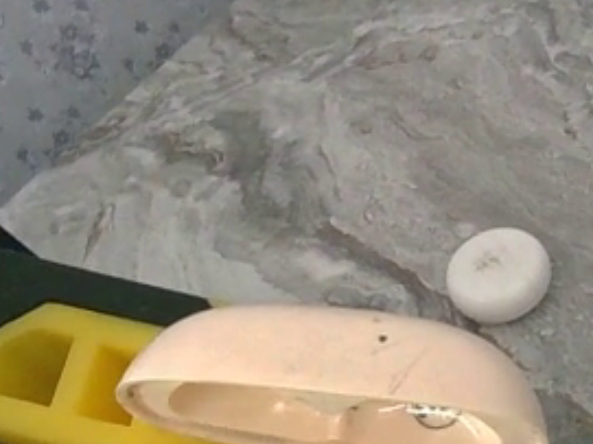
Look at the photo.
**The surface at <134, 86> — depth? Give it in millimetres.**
It's about 768 mm away.

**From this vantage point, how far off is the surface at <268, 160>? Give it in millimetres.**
556 mm from the camera.

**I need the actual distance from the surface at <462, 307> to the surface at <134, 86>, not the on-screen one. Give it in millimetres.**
I'd say 462 mm.

